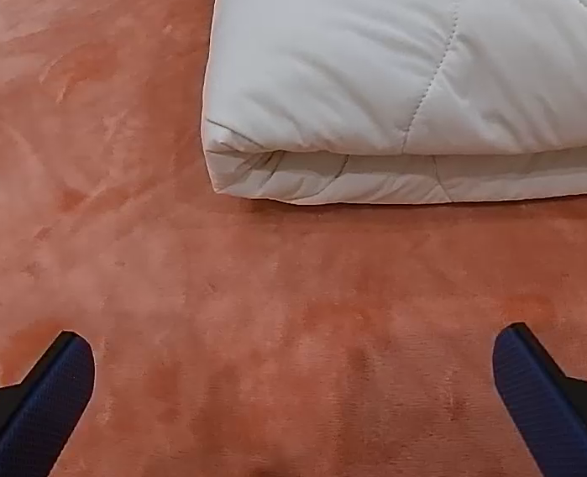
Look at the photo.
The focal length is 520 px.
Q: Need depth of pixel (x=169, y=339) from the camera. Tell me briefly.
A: From the viewpoint of this photo, pixel (x=169, y=339) is 193 millimetres away.
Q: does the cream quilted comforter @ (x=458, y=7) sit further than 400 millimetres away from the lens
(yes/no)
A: no
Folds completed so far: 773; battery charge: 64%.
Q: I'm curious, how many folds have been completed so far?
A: So far, 773 folds have been completed.
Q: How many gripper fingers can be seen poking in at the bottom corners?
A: Two gripper fingers
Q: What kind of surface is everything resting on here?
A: A soft, plush fabric surface
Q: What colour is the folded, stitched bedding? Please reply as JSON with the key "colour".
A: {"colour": "white"}
